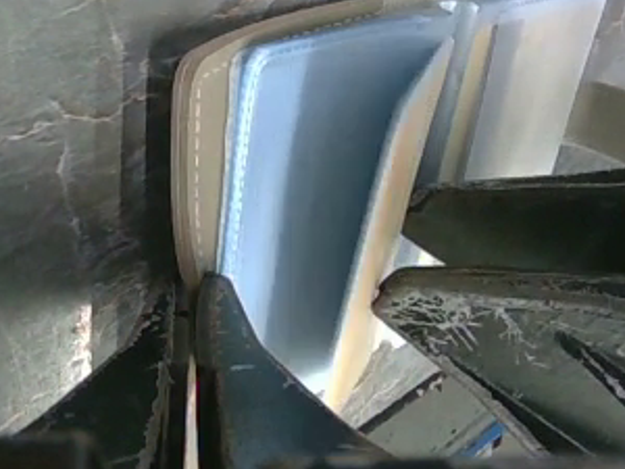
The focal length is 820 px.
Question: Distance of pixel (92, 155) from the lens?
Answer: 127 mm.

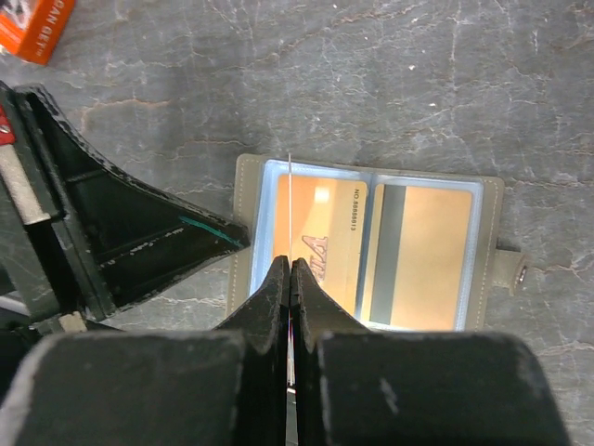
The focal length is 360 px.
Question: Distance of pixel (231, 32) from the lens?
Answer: 248 mm.

